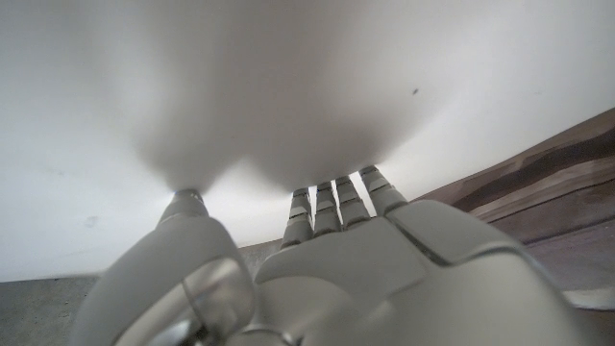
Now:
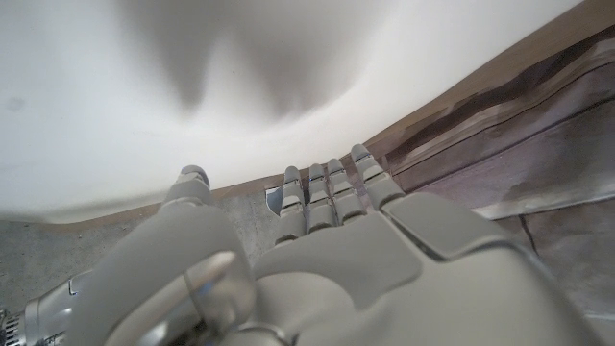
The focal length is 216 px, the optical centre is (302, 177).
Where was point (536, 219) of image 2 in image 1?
out of view
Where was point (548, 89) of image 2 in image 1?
out of view
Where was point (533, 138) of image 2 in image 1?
out of view
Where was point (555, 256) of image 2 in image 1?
out of view
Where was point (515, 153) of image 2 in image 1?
out of view
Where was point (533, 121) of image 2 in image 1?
out of view
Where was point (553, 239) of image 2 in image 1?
out of view
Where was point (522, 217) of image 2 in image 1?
out of view
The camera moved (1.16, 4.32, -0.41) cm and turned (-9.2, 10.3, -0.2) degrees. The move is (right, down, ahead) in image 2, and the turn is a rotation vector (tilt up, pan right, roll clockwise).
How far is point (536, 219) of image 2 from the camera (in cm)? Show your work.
In image 1: out of view, so can't triangulate
Estimated depth ≈ 36.1 cm
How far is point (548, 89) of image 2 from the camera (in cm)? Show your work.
In image 1: out of view, so can't triangulate
Estimated depth ≈ 34.6 cm
